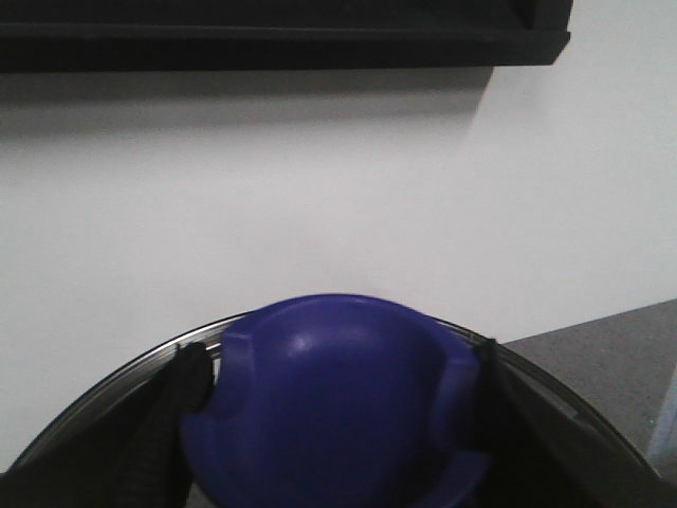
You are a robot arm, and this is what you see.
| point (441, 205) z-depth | 47.6 cm. |
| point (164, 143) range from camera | 35.9 cm. |
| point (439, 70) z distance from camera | 42.7 cm. |
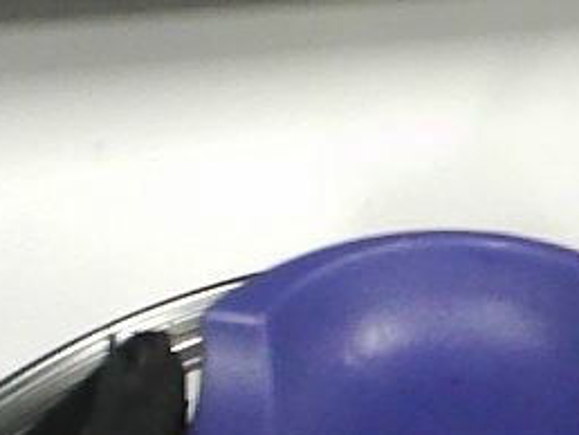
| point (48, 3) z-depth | 41.1 cm. |
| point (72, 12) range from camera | 41.4 cm. |
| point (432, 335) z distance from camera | 12.0 cm. |
